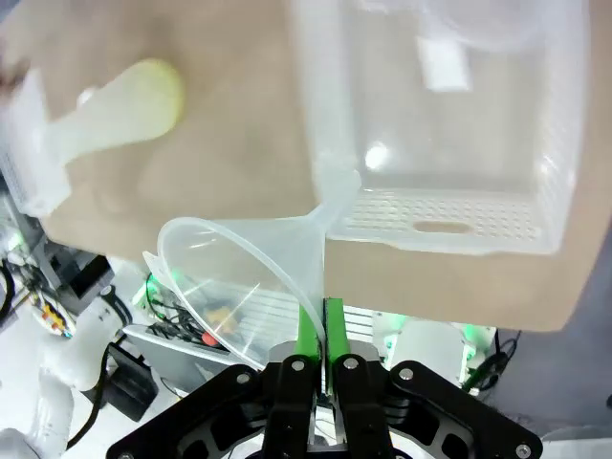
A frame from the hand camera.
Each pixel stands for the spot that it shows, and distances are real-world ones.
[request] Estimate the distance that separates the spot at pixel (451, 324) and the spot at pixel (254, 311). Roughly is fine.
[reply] 21 inches.
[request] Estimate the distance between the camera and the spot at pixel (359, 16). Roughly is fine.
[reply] 11 inches.
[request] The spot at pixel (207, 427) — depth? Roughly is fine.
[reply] 3 inches.
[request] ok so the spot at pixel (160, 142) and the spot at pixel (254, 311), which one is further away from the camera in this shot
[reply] The spot at pixel (160, 142).
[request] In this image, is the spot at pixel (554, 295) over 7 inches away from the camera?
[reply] Yep.
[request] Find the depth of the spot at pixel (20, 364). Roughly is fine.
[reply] 95 inches.
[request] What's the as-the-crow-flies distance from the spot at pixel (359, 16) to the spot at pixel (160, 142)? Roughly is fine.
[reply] 12 inches.
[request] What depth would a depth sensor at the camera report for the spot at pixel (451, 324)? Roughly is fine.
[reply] 23 inches.
